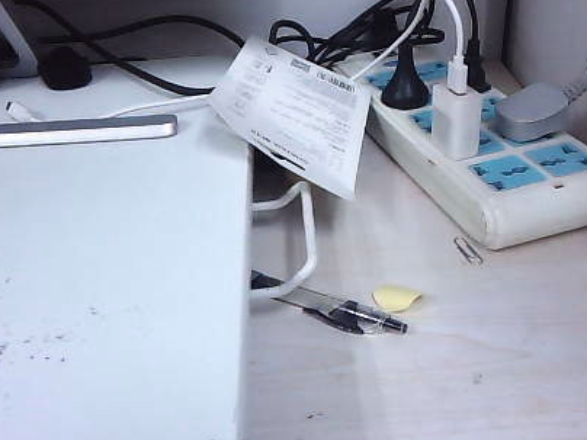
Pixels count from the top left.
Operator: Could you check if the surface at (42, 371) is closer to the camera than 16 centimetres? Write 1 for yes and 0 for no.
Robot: 0
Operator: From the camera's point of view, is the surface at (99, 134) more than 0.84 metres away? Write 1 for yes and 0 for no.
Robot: 0
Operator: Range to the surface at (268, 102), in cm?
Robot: 46 centimetres
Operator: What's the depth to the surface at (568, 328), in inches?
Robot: 14 inches
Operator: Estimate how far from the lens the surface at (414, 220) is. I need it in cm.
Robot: 44 centimetres
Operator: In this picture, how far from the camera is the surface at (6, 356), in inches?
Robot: 11 inches
